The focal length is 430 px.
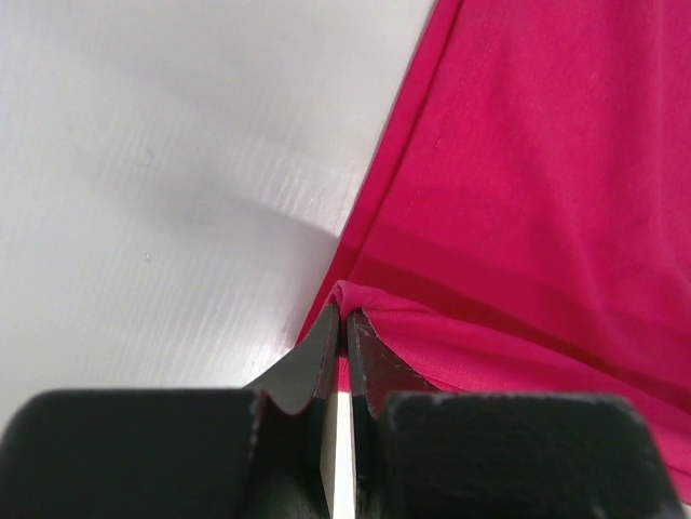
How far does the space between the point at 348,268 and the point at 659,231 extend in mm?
163

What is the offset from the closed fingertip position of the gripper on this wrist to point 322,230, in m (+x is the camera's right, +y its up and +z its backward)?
(-0.010, 0.033, -0.049)

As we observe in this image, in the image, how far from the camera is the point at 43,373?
0.197 meters

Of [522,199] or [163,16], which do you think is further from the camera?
[522,199]

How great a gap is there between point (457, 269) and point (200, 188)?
0.418 feet

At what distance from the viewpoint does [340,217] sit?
0.197 meters

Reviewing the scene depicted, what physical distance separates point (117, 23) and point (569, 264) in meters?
0.232

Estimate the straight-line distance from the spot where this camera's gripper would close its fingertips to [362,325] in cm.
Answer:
3.2

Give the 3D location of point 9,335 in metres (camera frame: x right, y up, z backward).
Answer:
(-0.155, -0.032, -0.190)

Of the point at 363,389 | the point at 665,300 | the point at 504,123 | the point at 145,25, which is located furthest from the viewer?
the point at 665,300

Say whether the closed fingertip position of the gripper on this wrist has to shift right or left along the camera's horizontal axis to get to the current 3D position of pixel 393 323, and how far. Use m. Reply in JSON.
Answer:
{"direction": "right", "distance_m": 0.024}

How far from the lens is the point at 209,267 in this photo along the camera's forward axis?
0.194 m

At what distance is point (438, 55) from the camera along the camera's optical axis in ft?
0.606

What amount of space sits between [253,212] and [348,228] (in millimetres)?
44

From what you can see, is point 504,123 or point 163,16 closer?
point 163,16

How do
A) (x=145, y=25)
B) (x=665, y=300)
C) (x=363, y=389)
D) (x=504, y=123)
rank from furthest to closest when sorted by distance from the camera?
1. (x=665, y=300)
2. (x=504, y=123)
3. (x=145, y=25)
4. (x=363, y=389)

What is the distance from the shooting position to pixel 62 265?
186 millimetres

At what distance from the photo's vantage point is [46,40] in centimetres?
16.3

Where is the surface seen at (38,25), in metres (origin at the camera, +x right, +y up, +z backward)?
(-0.121, 0.094, -0.162)

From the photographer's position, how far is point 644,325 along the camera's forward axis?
22.4 cm

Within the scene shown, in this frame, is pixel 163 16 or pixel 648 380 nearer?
pixel 163 16

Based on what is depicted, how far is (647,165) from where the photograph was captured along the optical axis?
20.7 cm

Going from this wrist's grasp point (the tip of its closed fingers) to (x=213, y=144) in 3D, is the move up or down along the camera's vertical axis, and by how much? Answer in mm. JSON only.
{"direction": "up", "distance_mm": 70}

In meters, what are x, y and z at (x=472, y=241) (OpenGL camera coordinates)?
(0.062, 0.012, -0.205)

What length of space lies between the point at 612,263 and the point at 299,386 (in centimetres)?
20.6

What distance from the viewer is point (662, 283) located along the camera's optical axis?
8.64 inches
